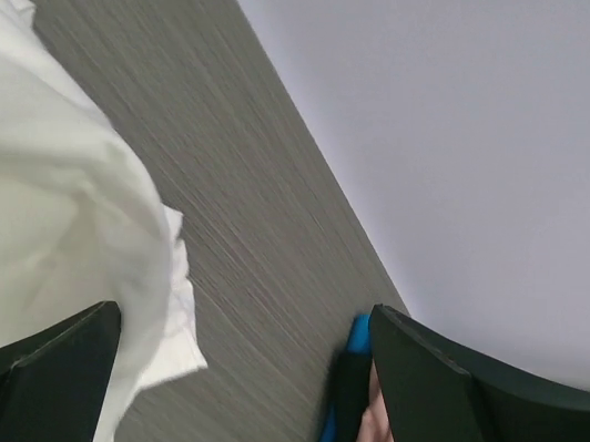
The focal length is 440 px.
1. left/right distance from the fingertips to the white cloth seen at (30,219)
Report lengths in inches. No need to be exact. Write numbers in words.
left by four inches
